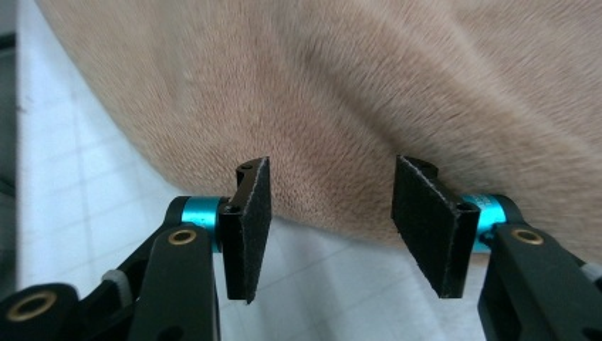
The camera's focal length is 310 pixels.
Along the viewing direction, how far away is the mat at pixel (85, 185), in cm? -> Its depth is about 14.0cm.
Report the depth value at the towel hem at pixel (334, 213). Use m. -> About 0.112m.
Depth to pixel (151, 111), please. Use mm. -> It's about 149mm away.
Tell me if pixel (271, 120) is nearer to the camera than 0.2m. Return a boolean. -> True
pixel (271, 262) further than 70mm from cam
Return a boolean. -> True
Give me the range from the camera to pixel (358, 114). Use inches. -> 4.8in from the camera.
